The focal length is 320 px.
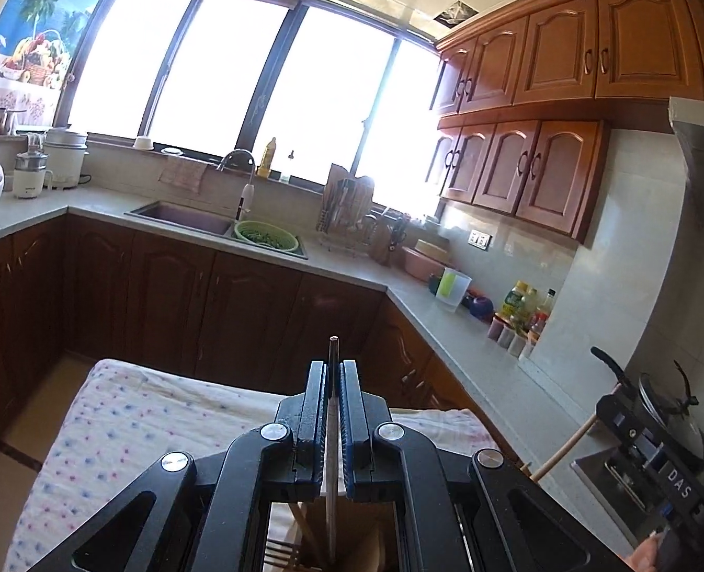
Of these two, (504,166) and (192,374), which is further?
(192,374)

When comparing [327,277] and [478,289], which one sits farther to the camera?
[478,289]

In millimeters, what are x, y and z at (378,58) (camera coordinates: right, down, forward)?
(198, -1444, 1680)

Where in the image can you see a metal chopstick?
(332, 362)

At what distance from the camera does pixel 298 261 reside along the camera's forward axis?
4.142 ft

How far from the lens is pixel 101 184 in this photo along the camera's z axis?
53.14 inches

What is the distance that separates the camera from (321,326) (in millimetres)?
1368

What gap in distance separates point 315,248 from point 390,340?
2.058ft

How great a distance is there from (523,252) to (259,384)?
4.510 ft

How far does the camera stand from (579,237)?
32.25 inches

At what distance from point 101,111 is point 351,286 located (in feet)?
6.19

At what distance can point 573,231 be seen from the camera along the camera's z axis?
82.2cm

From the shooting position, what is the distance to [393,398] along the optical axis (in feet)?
3.59

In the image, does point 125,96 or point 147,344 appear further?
point 125,96

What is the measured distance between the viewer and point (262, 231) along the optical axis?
1425 millimetres

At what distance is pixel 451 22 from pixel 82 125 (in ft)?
7.63

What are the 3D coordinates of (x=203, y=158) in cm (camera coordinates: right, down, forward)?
(-84.3, -74.0, 161.9)

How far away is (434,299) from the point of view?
4.647 ft
